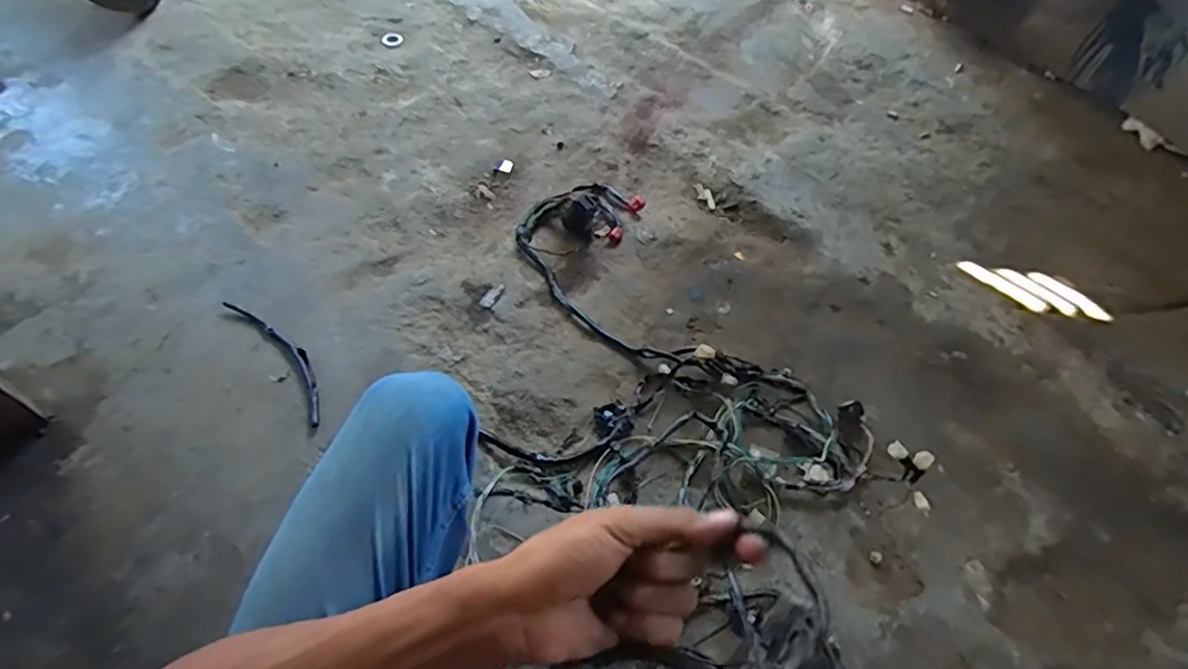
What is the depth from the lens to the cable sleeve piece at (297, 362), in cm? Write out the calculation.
Opposite edges: (224, 301), (316, 428)
Physical span parallel to the image plane ≈ 23.9 cm
Span in the image = √((316 − 224)² + (428 − 301)²) = 157 px
Focal length ≈ 620 px
Distance from the camera = focal length × physical span / span in the image = 620 × 23.9 / 157 = 94.4 cm
